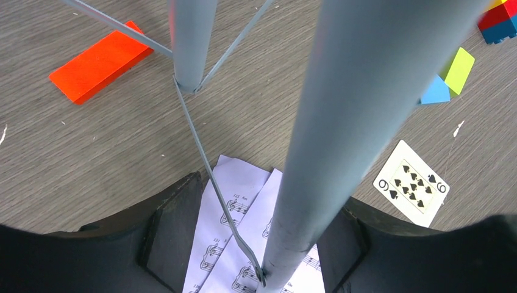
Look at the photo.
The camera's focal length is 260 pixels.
Looking down the gripper's axis, the fingertips are behind the playing card by 7.3 cm.
Laterally, the red block at (492, 13) lies away from the gripper tips by 28.4 cm to the right.
Projected onto the approach axis, the distance from the fingertips to the orange bar comes to 8.7 cm.
In the photo, the playing card is found to the right of the gripper.
With respect to the gripper tips, the lateral displacement of the orange bar is 12.8 cm to the left.
